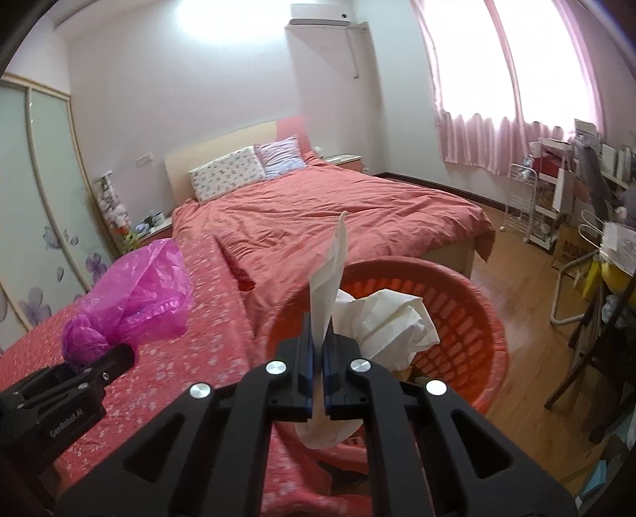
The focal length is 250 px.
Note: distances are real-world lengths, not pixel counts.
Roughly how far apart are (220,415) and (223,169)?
230.6 centimetres

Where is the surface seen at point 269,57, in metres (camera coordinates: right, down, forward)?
(-0.506, -2.172, 1.899)

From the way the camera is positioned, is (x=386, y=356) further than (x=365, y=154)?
No

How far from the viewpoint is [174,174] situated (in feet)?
6.399

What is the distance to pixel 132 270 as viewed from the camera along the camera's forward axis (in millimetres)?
159

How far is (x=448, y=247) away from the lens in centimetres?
95.1

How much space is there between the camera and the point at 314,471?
0.478ft

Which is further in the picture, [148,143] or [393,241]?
[148,143]

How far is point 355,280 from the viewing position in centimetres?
35.8

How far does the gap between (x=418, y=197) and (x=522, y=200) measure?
1345 mm

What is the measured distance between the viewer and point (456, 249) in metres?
0.999

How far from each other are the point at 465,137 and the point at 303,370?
2.555 meters

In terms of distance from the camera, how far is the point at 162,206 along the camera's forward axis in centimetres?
209.3

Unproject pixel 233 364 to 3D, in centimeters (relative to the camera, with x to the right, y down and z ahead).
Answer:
(-8.6, 10.7, 22.7)

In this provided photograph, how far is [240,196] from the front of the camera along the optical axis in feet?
6.236

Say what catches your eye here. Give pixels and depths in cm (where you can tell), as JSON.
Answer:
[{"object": "crumpled white paper", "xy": [381, 318], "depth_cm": 10.7}, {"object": "orange plastic basket", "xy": [469, 325], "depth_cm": 25.5}, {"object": "coral cover", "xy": [335, 212]}, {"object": "white rack", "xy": [528, 207]}]

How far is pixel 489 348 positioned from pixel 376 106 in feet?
10.775

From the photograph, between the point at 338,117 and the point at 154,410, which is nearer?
the point at 154,410
